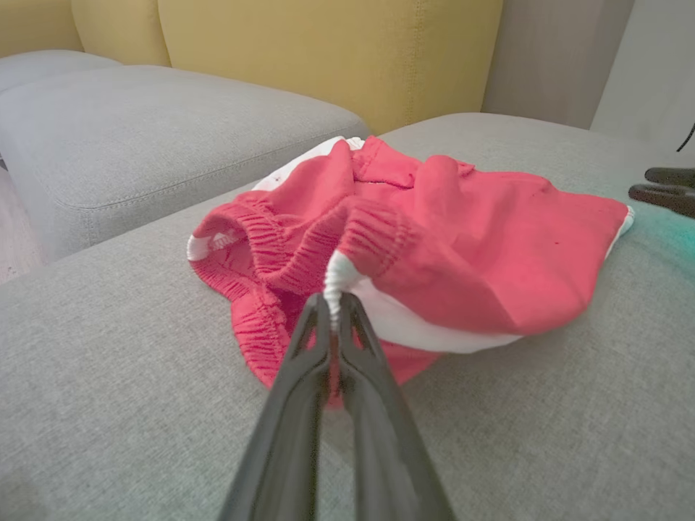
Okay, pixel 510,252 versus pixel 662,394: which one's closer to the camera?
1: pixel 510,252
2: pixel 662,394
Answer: 2: pixel 662,394
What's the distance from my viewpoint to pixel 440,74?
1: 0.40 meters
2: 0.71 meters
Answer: 2: 0.71 meters
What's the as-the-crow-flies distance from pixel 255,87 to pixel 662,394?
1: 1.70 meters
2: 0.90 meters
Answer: 2: 0.90 meters
